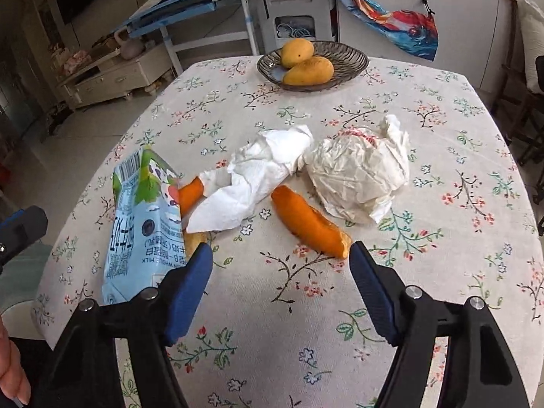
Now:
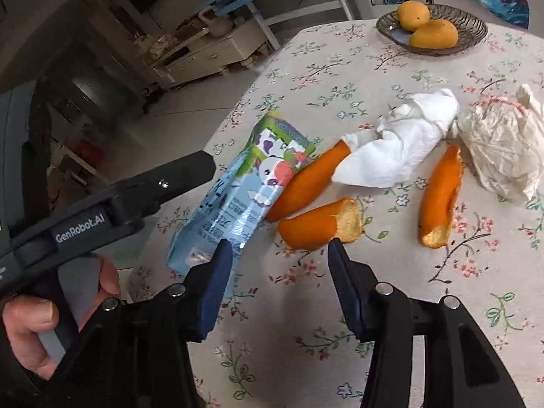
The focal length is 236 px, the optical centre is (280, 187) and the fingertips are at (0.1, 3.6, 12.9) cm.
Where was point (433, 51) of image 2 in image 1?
[304, 87]
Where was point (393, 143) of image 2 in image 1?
[240, 187]
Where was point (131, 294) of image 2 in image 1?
[34, 321]
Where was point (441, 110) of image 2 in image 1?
[291, 146]
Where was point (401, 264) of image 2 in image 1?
[243, 286]
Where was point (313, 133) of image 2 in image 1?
[179, 168]
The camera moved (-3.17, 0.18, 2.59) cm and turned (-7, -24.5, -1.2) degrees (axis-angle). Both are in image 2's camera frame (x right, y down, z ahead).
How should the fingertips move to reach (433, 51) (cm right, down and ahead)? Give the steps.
Same point in image 1: (304, 87)
Lens distortion: too large to triangulate
Depth ≈ 17.5 cm
Right of the camera ≈ 16.0 cm
Down from the camera ≈ -14.2 cm
Offset = (right, down, depth) - fingertips = (16.0, -14.2, 17.5) - (0.1, 3.6, 12.9) = (15.9, -17.8, 4.6) cm
Would the fingertips close on that exact spot? no
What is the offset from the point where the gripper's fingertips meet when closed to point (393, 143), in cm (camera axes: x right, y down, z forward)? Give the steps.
Same point in image 1: (240, 187)
Lens distortion: too large to triangulate
Depth ≈ 13.0 cm
Right of the camera ≈ 6.9 cm
Down from the camera ≈ -2.7 cm
Offset = (right, down, depth) - fingertips = (6.9, -2.7, 13.0) - (0.1, 3.6, 12.9) = (6.8, -6.3, 0.1) cm
Would the fingertips close on that exact spot? no
